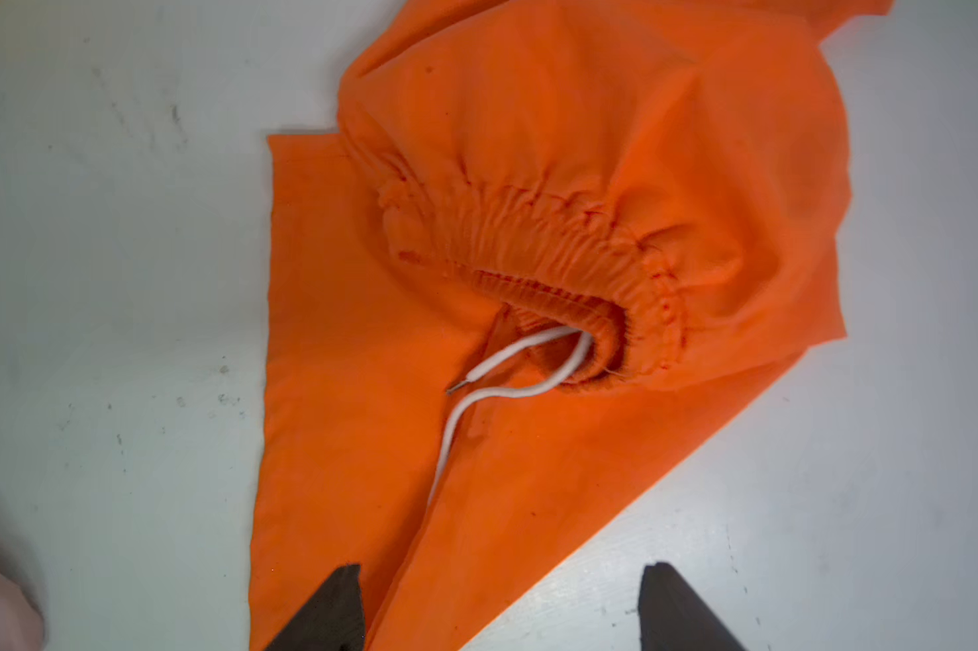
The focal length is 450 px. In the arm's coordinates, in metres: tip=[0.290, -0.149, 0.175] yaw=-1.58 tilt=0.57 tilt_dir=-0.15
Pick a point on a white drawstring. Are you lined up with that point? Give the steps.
White drawstring: at (561, 331)
Spot straight below the gripper: (483, 459)
Error right in the picture ~ 0.040 m
Error up in the picture ~ 0.065 m
Picture right, in the arm's axes = (cos(yaw), sin(yaw)) = (cos(-1.58), sin(-1.58)) = (-0.009, -1.000)
Picture up, in the arm's axes = (-sin(yaw), cos(yaw)) = (1.000, -0.009)
Move = error right * picture right + error up * picture up = 0.040 * (-0.009, -1.000) + 0.065 * (1.000, -0.009) = (0.065, -0.041) m
Target = tip + move = (0.290, -0.149) + (0.065, -0.041) = (0.355, -0.190) m
Distance to move = sqrt(0.065**2 + (-0.041)**2) = 0.077 m
Lined up (within 0.02 m)? 0.077 >= 0.02, so no
